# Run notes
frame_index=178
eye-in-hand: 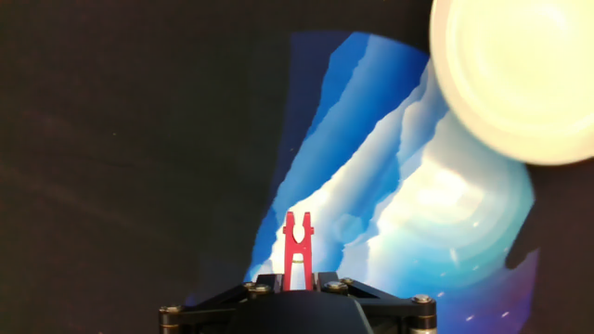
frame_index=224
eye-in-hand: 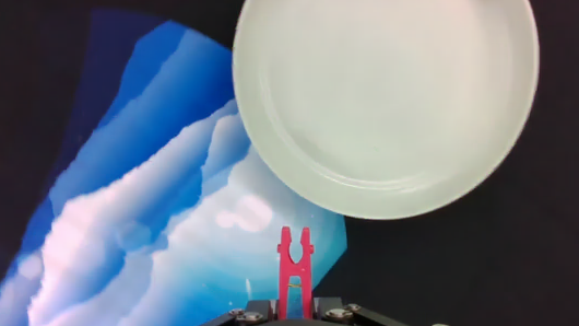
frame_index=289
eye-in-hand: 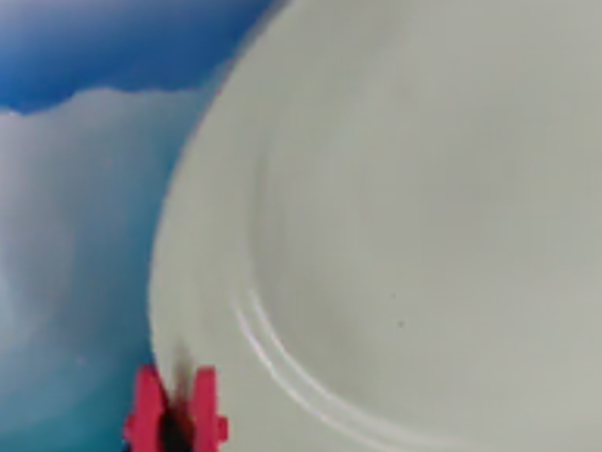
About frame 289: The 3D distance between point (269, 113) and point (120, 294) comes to 74 mm.
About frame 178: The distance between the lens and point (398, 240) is 358 mm.
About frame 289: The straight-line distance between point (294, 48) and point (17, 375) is 114 mm.
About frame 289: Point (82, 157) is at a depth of 275 mm.
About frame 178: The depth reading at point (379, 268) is 360 mm.
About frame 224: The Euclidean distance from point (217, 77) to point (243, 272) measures 150 mm.
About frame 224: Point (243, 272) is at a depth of 383 mm.
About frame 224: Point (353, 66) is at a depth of 350 mm.
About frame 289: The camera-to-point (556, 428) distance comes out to 322 mm.
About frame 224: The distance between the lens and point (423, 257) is 384 mm.
